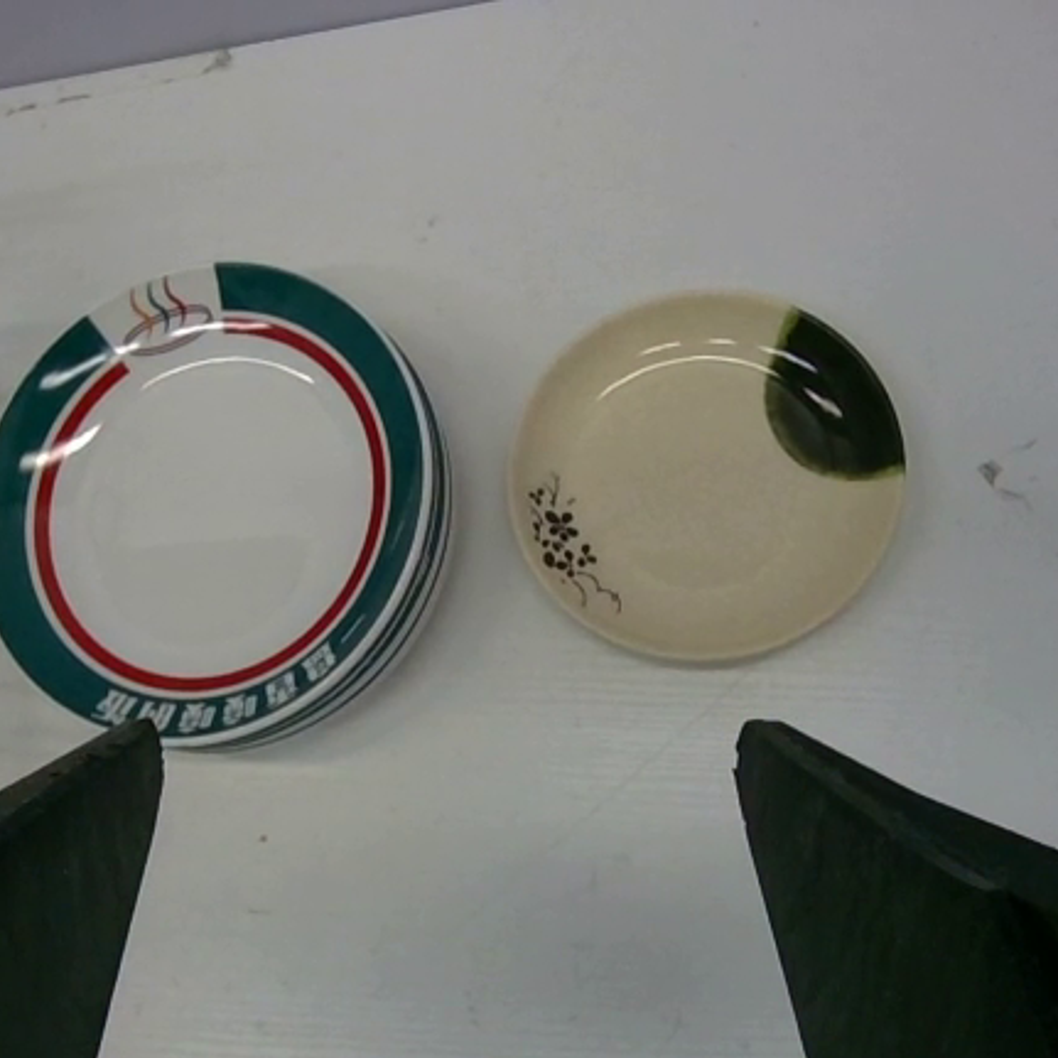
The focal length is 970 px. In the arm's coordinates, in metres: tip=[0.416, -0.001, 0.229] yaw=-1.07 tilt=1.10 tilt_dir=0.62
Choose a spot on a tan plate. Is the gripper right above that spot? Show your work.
Tan plate: pixel (713, 479)
Where the gripper would land: (596, 802)
Gap right in the picture ≈ 0.053 m
Gap up in the picture ≈ 0.125 m
Picture right, in the arm's axes = (cos(yaw), sin(yaw)) = (cos(-1.07), sin(-1.07)) = (0.480, -0.877)
Picture up, in the arm's axes = (-sin(yaw), cos(yaw)) = (0.877, 0.480)
Move = gap right × picture right + gap up × picture up = 0.053 × (0.480, -0.877) + 0.125 × (0.877, 0.480) = (0.135, 0.014) m
Target = tip + move = (0.416, -0.001) + (0.135, 0.014) = (0.551, 0.013) m
Distance to move = √(0.135² + 0.014²) = 0.136 m
Lined up (within 0.02 m)? 0.136 ≥ 0.02, so no
